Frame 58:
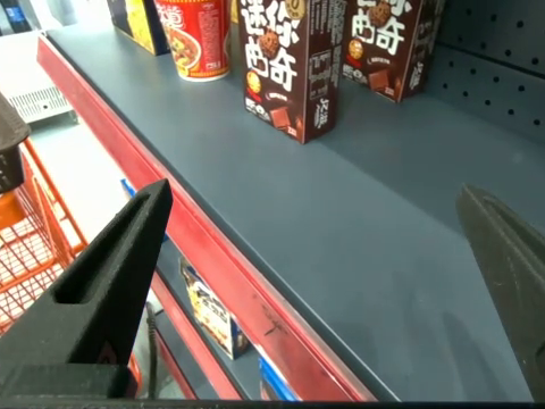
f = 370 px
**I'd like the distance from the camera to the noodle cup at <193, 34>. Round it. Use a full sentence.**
From the viewpoint of this photo, the noodle cup at <193, 34> is 40 cm away.

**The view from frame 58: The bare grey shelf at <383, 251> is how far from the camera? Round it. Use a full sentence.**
The distance from the camera to the bare grey shelf at <383, 251> is 25 cm.

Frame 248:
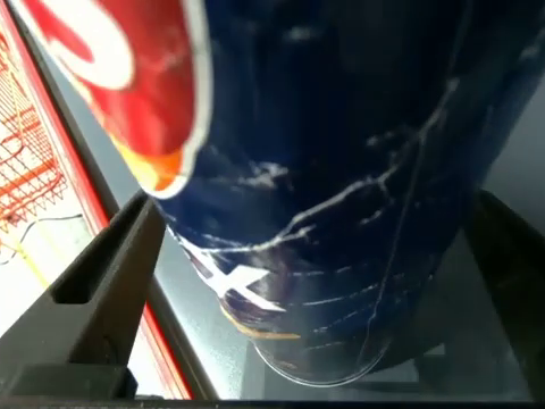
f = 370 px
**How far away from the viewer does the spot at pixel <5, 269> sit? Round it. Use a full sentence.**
Judging by eye, the spot at pixel <5, 269> is 116 cm from the camera.

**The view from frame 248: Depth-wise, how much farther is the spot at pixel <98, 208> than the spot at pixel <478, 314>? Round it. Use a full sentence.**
Compared with the spot at pixel <478, 314>, the spot at pixel <98, 208> is farther from the lens by 7 cm.

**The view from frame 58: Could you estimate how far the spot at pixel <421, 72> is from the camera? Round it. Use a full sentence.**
From the lens, the spot at pixel <421, 72> is about 39 cm away.

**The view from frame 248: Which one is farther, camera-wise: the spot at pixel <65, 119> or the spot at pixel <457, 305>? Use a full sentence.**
Between the spot at pixel <65, 119> and the spot at pixel <457, 305>, the one lying at greater depth is the spot at pixel <65, 119>.

